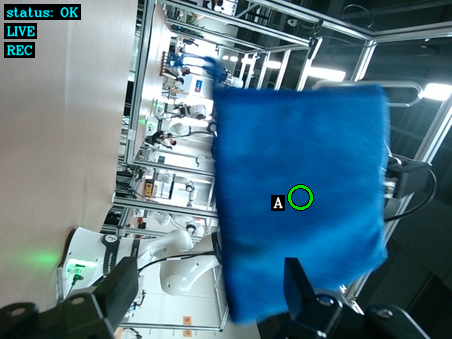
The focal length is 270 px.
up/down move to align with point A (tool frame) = Up 35 mm
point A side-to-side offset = Right 72 mm
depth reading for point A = 234 mm
